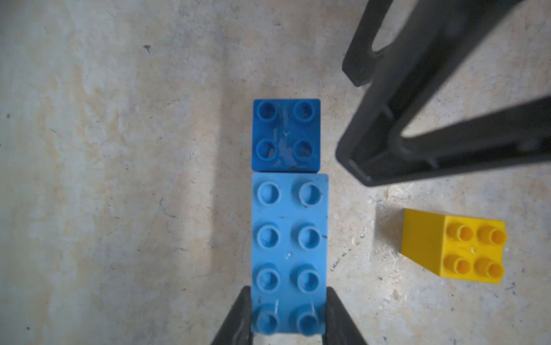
Please tell me the depth of the spot at pixel (x=448, y=235) as seen from the camera. In centimeters, please.
10 cm
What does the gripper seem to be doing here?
It seems to be handling toy bricks, perhaps to put them together or move them.
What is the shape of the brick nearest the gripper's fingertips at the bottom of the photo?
It is a rectangular block with round studs on top.
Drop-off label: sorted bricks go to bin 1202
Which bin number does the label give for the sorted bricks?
Bin 1202
Measure how far the long light-blue lego brick @ (x=289, y=254) and the dark blue brick @ (x=285, y=135) are from each other. In centimeters, please.
4 cm
what is distance of the dark blue brick @ (x=285, y=135) to the camera
In centimeters, please.
8 cm
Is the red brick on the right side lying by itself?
The brick on the right is by itself, but it is yellow, not red.
